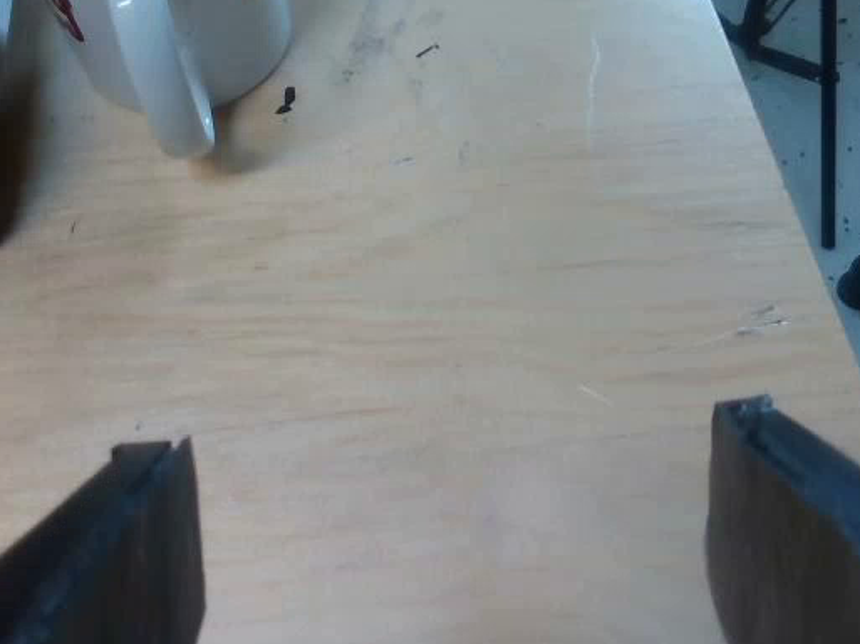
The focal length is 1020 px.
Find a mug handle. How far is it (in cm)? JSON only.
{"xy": [168, 83], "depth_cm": 30.6}
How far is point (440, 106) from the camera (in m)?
0.37
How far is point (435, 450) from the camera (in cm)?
29.8
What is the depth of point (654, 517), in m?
0.28
